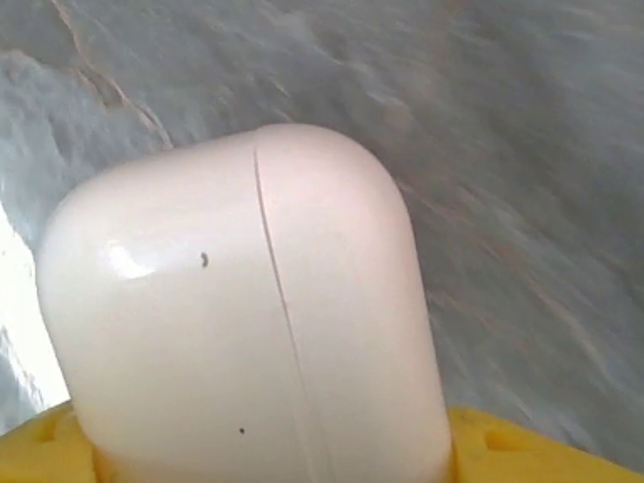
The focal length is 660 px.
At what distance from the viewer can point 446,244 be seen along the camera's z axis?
0.15 meters

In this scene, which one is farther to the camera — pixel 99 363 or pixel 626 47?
pixel 626 47

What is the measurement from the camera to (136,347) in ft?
0.23

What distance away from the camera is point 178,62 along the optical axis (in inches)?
5.34

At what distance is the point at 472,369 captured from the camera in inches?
6.10

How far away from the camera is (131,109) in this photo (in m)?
0.14

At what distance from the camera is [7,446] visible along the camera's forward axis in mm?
76

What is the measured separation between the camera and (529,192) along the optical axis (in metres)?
0.15

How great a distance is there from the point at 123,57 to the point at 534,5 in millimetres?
88

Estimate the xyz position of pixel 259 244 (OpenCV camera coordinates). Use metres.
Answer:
(-0.007, 0.000, 0.067)

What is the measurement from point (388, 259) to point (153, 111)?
0.276 ft

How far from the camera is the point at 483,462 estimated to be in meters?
0.08

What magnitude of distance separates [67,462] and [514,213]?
0.350ft

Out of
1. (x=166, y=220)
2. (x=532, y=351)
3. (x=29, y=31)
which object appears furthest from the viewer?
(x=532, y=351)

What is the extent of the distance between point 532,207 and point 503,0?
45mm

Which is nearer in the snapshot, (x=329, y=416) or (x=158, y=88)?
(x=329, y=416)

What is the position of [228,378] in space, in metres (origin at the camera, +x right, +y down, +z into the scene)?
(-0.010, 0.015, 0.072)
